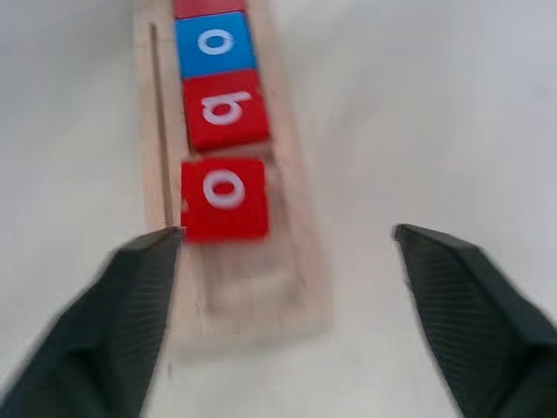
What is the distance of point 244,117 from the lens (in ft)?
0.42

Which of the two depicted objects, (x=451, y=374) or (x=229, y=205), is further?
(x=229, y=205)

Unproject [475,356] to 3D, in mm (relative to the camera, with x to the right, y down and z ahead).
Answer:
(38, 28, 64)

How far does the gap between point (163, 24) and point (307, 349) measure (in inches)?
5.58

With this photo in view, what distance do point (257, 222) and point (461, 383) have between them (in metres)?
0.07

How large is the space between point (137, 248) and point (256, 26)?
11.8 cm

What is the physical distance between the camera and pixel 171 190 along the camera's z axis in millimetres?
123

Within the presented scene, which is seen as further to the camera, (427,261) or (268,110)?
(268,110)

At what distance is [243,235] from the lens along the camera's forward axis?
11.1 centimetres

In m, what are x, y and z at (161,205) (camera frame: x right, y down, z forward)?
(-0.040, -0.001, 0.121)

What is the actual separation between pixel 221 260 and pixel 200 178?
0.03 metres

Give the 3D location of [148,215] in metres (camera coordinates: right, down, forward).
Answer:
(-0.045, 0.002, 0.123)

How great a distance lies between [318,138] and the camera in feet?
0.47

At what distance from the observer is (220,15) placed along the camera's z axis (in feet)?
0.47

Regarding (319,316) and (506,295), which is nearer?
(506,295)

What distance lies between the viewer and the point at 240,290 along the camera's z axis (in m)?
0.12

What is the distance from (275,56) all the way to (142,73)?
5.6cm

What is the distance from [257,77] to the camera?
5.29 inches

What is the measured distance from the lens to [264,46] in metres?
0.15

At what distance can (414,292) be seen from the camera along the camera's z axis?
0.09 meters

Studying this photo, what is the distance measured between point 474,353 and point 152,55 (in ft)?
0.48
